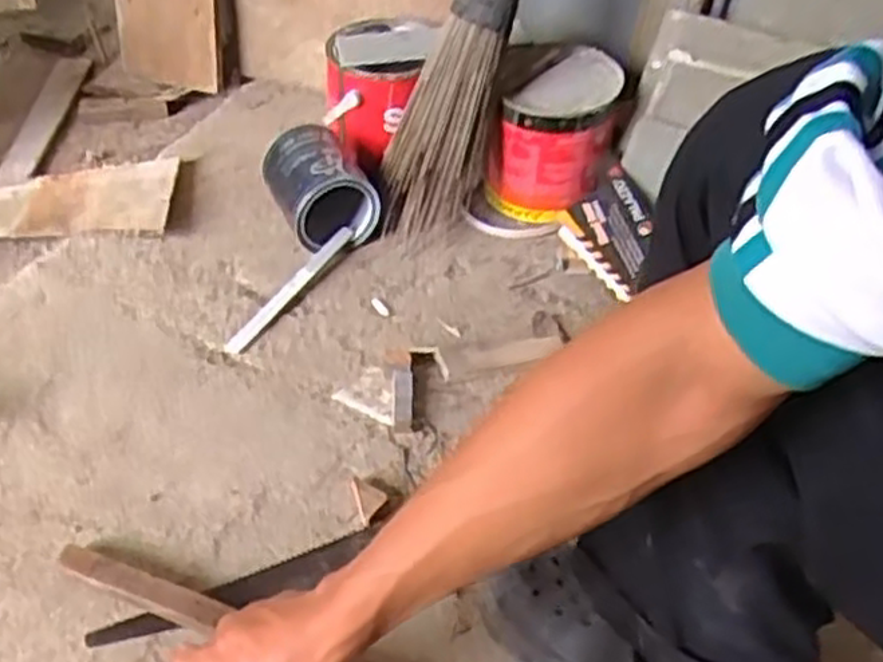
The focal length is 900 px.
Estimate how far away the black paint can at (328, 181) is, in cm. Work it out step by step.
Edges: (286, 130), (358, 247)
Real span ~ 17.0 cm
Apparent span = sqrt((358 - 286)**2 + (247 - 130)**2) = 137 px
Depth = focal length * real span / apparent span = 900 * 17.0 / 137 = 111.7 cm
